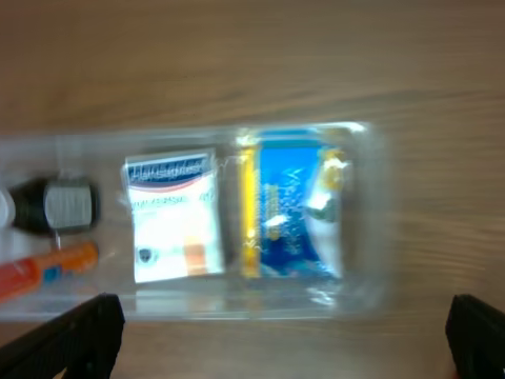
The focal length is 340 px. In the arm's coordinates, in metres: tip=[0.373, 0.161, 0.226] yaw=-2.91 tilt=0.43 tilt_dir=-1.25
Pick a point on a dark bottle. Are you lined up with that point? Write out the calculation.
Dark bottle: pixel (49, 206)
Where the gripper would land: (290, 230)
Offset right in the picture ≈ -0.193 m
Offset up in the picture ≈ 0.020 m
Picture right, in the arm's axes = (cos(yaw), sin(yaw)) = (cos(-2.91), sin(-2.91)) = (-0.973, -0.230)
Picture up, in the arm's axes = (-sin(yaw), cos(yaw)) = (0.230, -0.973)
Move = offset right × picture right + offset up × picture up = -0.193 × (-0.973, -0.230) + 0.020 × (0.230, -0.973) = (0.192, 0.025) m
Target = tip + move = (0.373, 0.161) + (0.192, 0.025) = (0.565, 0.186) m
Distance to move = √(0.192² + 0.025²) = 0.194 m
Lined up (within 0.02 m)? 0.194 ≥ 0.02, so no
